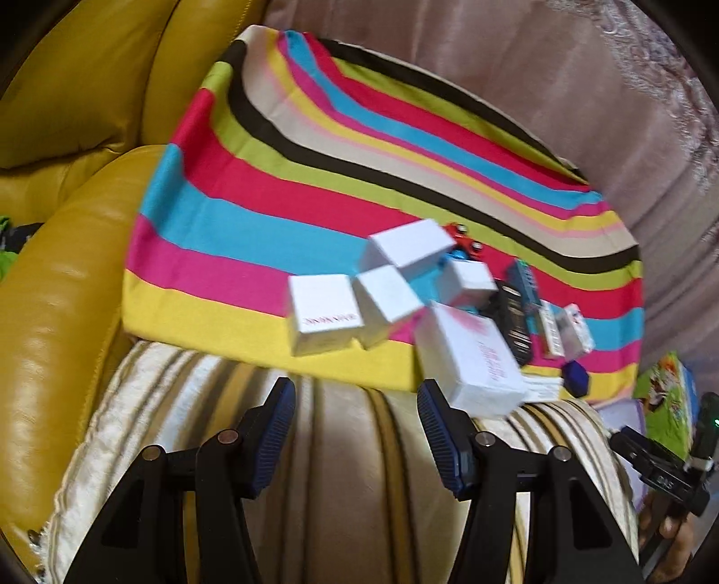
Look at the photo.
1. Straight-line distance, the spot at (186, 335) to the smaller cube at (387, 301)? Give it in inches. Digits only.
5.6
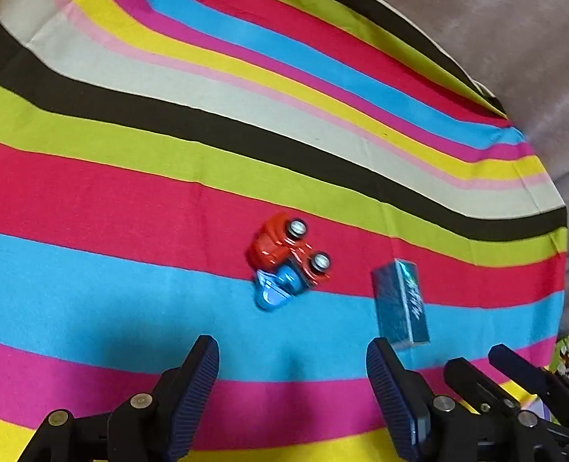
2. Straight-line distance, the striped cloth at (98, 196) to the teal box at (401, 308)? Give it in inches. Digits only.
8.9
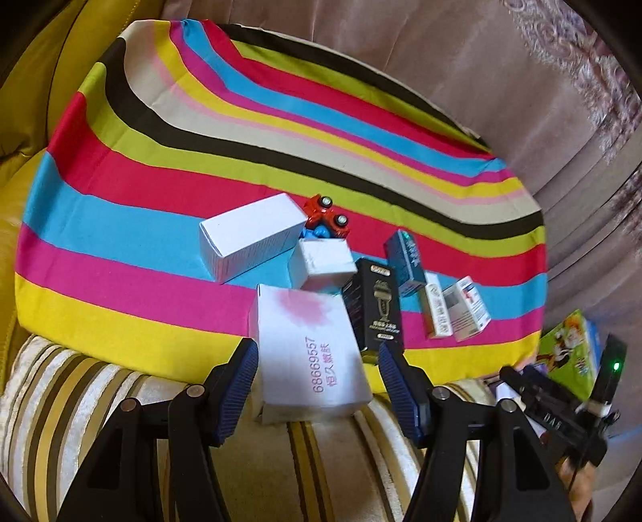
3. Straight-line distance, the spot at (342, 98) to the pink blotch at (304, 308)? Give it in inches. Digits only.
20.5
